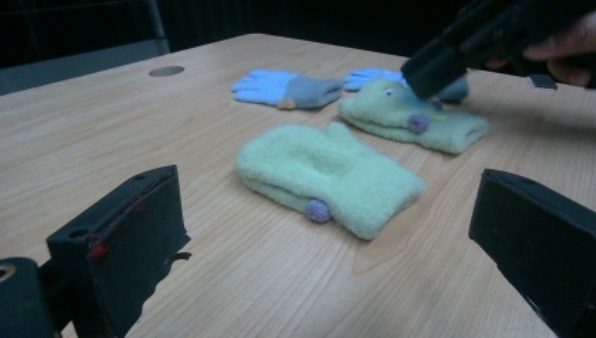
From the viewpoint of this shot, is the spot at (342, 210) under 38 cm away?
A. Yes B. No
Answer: A. Yes
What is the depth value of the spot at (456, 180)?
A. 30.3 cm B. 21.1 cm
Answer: B. 21.1 cm
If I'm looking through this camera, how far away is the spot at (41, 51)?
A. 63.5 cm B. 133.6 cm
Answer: B. 133.6 cm
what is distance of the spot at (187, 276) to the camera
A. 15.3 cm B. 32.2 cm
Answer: A. 15.3 cm
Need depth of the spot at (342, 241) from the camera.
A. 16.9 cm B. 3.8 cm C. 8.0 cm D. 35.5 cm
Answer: A. 16.9 cm
